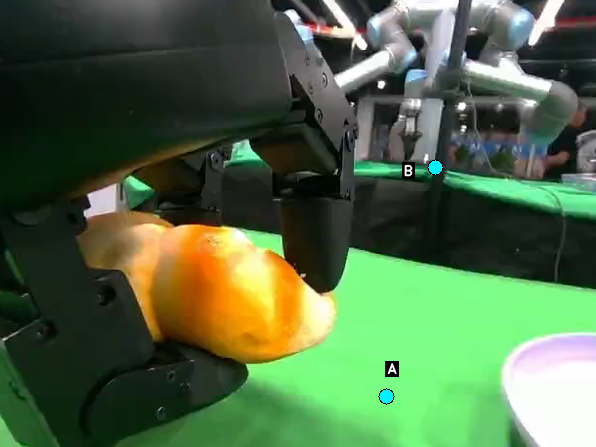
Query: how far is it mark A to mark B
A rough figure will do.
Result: 65 centimeters
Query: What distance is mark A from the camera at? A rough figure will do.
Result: 19 centimeters
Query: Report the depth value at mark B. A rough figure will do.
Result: 77 centimeters
